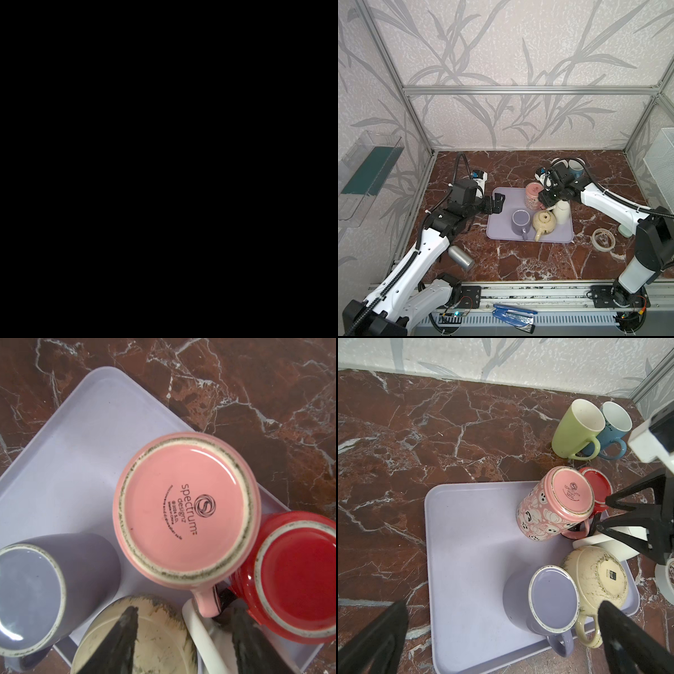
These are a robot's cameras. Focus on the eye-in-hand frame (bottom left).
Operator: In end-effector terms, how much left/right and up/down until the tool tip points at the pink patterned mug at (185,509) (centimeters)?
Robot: right by 0.3 centimetres and up by 3.8 centimetres
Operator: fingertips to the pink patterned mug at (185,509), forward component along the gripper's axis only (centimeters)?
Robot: 3.4 centimetres
